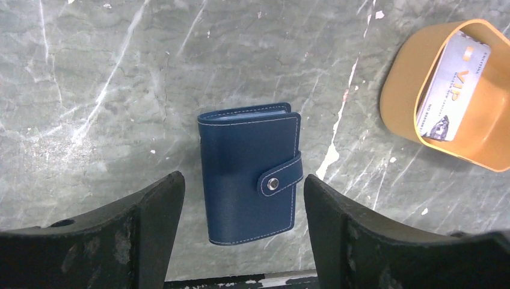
The pale VIP credit card @ (464, 56) within 10 cm of the fingers' ends?
[A] No
[B] Yes
-> A
The card holder @ (252, 167) within 8 cm of the fingers' ends?
[A] Yes
[B] No
-> A
The orange tray @ (479, 146) within 20 cm of the fingers' ends?
[A] No
[B] Yes
-> A
